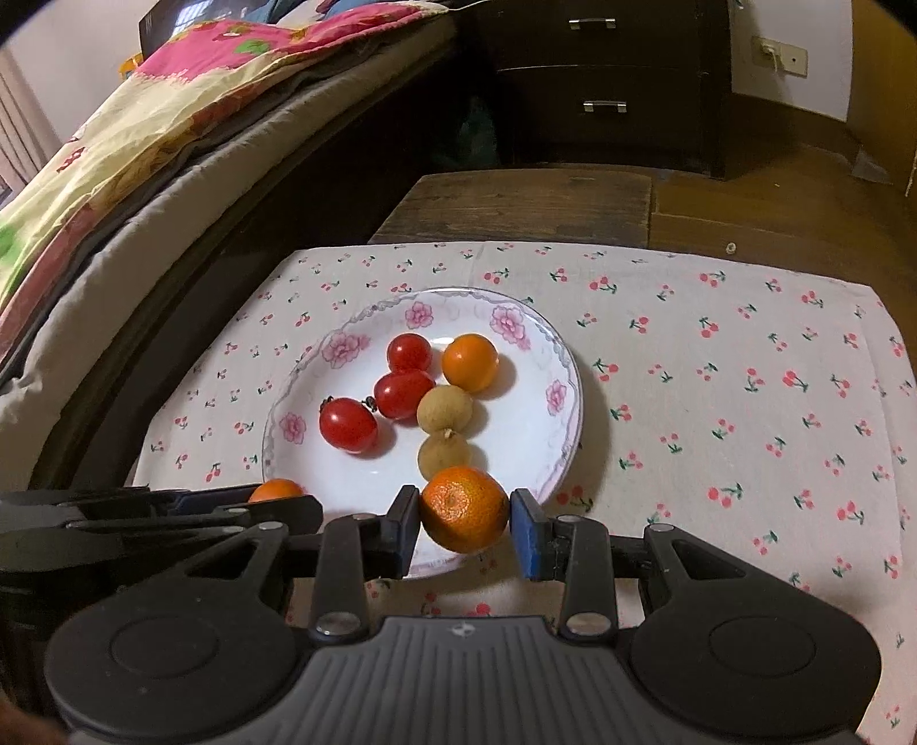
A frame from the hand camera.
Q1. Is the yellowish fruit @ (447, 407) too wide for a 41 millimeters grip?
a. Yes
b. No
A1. b

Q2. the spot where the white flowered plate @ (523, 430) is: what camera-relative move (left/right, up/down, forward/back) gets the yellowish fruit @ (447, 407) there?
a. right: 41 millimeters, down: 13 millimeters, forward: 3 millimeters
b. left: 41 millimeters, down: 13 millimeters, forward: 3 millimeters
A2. a

